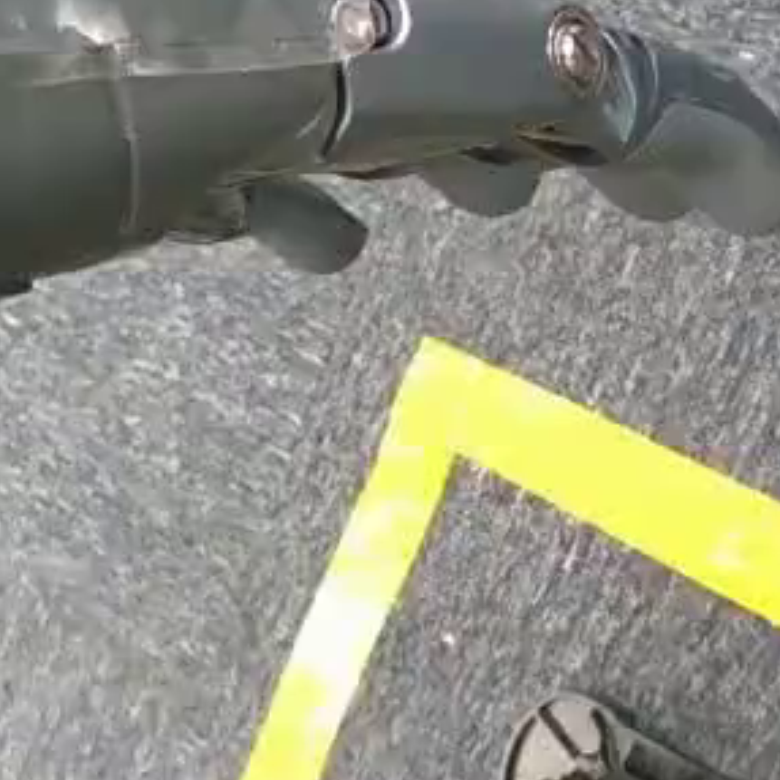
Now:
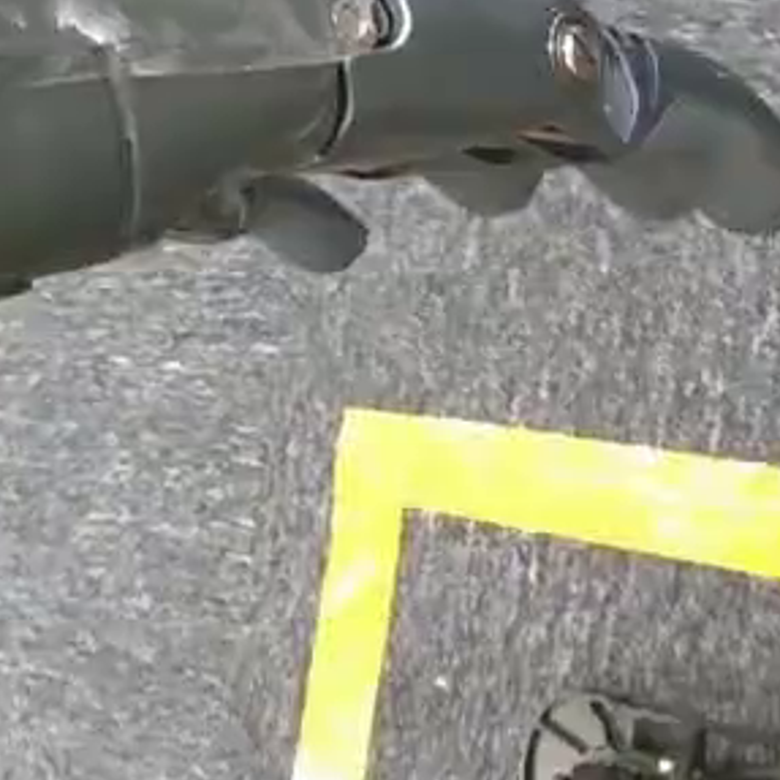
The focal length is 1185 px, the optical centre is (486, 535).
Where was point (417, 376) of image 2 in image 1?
[504, 325]
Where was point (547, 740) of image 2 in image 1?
[540, 733]
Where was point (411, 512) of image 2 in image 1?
[463, 461]
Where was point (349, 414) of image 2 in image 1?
[425, 342]
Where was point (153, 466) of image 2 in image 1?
[213, 331]
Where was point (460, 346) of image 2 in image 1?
[557, 309]
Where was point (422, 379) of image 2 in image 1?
[509, 330]
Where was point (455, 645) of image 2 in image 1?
[472, 606]
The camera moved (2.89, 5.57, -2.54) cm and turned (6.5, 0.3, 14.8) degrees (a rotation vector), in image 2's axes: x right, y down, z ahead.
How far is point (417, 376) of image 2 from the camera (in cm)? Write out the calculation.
In image 1: (504, 325)
Lens distortion: small
Corrected for the turn = (504, 325) rotated by (-6.5, -0.3, -14.8) degrees = (461, 463)
Parallax in y = 463 - 376 = 87 px
Pixels from centre = 463 - 535 = -72 px
Depth = (focal length · move down - pixels from centre · move ahead) / parallax = (1185 · 5.57 - (-72) · (-2.54)) / 87 = (6600.45 - 182.88) / 87 = 6417.57 / 87 = 73.8 cm
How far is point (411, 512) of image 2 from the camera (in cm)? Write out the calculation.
In image 1: (463, 461)
Lens distortion: small
Corrected for the turn = (463, 461) rotated by (-6.5, -0.3, -14.8) degrees = (456, 603)
Parallax in y = 603 - 512 = 91 px
Pixels from centre = 603 - 535 = 68 px
Depth = (focal length · move down - pixels from centre · move ahead) / parallax = (1185 · 5.57 - 68 · (-2.54)) / 91 = (6600.45 - (-172.72)) / 91 = 6773.17 / 91 = 74.4 cm
